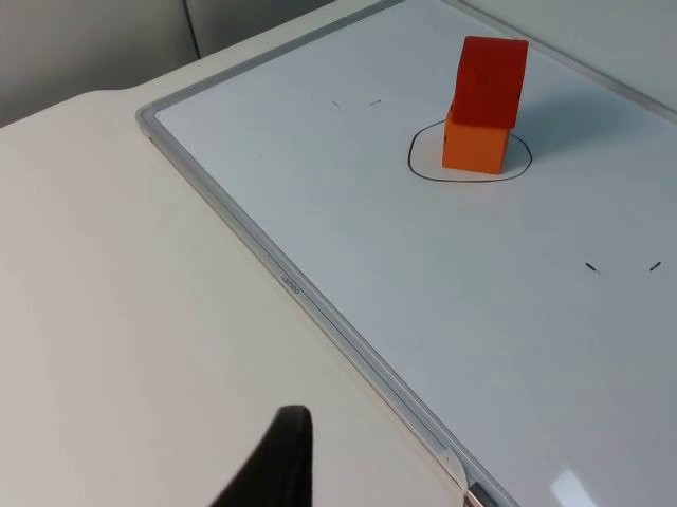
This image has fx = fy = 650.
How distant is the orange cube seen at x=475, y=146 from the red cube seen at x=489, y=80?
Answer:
0.059 m
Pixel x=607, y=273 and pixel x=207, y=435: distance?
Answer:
0.309 m
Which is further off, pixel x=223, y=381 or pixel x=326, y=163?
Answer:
pixel x=326, y=163
